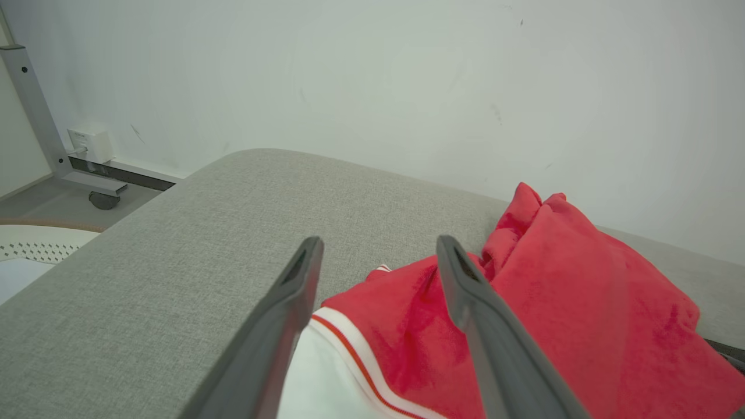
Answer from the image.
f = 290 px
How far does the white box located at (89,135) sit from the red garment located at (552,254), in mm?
Approximately 1066 mm.

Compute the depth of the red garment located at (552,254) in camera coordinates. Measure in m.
Approximately 0.211 m.

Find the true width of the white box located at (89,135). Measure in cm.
Approximately 9.6 cm.

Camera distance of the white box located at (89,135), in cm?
Approximately 74.7 cm.

